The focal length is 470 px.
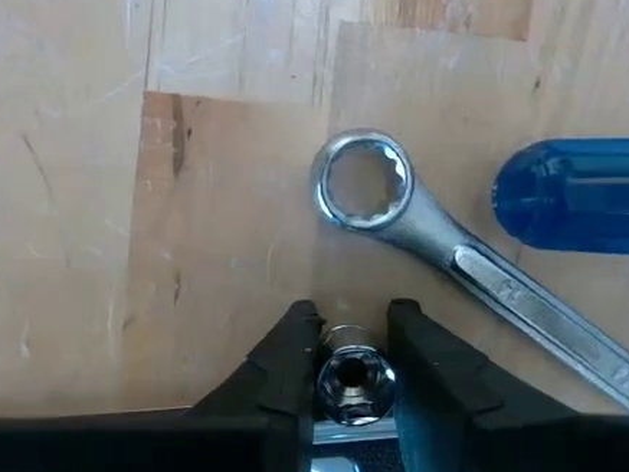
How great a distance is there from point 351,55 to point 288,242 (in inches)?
1.75

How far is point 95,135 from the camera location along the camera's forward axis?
0.106 meters

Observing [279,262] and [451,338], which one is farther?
[279,262]

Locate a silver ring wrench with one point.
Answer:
[471,275]

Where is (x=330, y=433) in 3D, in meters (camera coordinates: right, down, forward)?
(0.004, 0.045, 0.106)

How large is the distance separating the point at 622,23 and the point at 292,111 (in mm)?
77

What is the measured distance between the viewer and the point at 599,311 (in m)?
0.107

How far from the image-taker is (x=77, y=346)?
0.108 metres

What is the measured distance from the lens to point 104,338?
0.354 ft

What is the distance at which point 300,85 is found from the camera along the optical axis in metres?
0.105

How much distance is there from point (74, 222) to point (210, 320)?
39mm

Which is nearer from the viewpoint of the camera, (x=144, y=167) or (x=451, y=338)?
(x=451, y=338)

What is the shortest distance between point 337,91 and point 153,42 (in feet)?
0.140

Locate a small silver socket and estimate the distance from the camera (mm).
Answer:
[350,383], 95 mm

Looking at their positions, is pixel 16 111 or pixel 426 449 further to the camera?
pixel 16 111

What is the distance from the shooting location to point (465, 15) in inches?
4.10

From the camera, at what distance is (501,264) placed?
0.105 m

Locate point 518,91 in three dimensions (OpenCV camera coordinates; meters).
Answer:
(0.046, -0.033, 0.105)

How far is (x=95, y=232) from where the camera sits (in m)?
0.107
